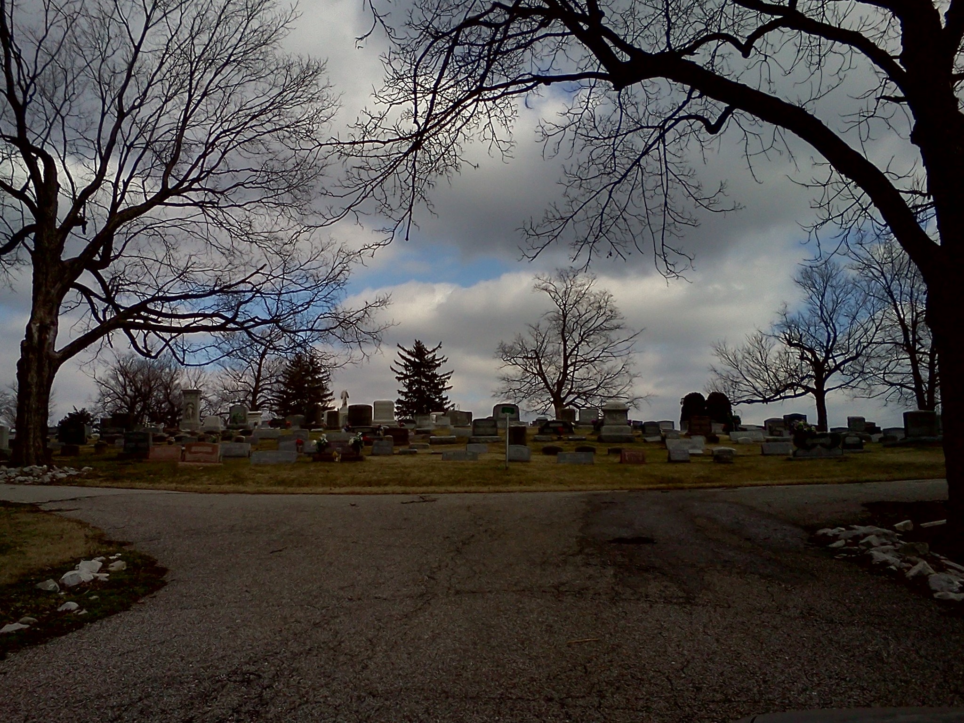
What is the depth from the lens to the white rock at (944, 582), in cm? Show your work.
Edges: (927, 582), (960, 582)
Physical size across the line of sight ≈ 27.4 cm
Size in pixels = 960 - 927 = 33 px
Focal length ≈ 710 px
Depth = focal length * physical size / size in pixels = 710 * 27.4 / 33 = 589.5 cm
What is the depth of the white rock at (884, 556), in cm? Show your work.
Edges: (869, 553), (899, 561)
Physical size across the line of sight ≈ 30.7 cm
Size in pixels = sqrt((899 - 869)^2 + (561 - 553)^2) = 31 px
Depth = focal length * physical size / size in pixels = 710 * 30.7 / 31 = 703.1 cm
